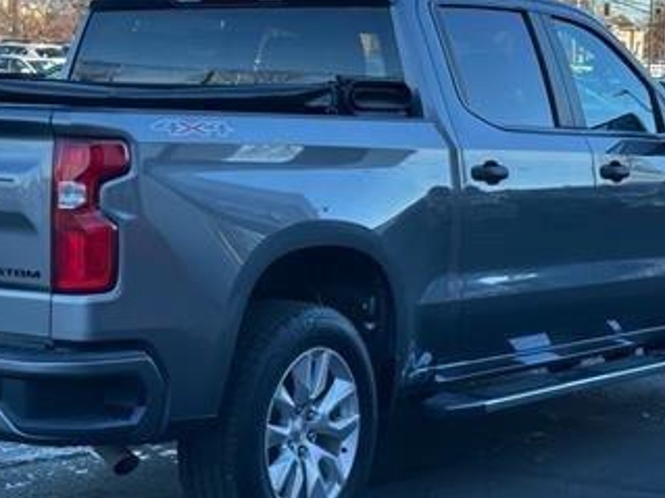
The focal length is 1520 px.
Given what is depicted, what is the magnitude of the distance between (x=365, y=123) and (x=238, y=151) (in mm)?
712

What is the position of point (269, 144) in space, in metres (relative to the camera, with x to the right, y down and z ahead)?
(-0.20, -0.34, 4.91)

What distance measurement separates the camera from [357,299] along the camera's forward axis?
221 inches

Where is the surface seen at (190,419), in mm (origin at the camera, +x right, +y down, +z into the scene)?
(-440, 532, 4701)

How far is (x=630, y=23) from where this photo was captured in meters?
56.5

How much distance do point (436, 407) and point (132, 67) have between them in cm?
195

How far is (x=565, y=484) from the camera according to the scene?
253 inches

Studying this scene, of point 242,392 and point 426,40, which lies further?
point 426,40

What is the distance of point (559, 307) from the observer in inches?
253

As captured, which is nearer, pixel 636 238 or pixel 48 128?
pixel 48 128

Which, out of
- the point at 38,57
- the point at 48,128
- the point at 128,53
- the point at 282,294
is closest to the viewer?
the point at 48,128

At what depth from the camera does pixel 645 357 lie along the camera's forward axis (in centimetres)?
719

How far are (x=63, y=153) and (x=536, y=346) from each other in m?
2.71

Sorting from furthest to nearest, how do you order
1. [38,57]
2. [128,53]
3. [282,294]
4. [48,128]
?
[38,57], [128,53], [282,294], [48,128]

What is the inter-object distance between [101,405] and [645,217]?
3294mm

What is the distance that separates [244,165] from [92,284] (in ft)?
2.39

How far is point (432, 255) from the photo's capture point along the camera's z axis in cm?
566

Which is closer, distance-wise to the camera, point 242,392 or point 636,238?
point 242,392

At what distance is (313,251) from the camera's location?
525cm

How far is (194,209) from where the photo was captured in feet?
15.1

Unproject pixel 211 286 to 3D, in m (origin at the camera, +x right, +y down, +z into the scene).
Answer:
(-0.37, 0.12, 4.68)

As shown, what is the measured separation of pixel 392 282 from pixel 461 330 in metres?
0.53

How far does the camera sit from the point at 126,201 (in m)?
4.37
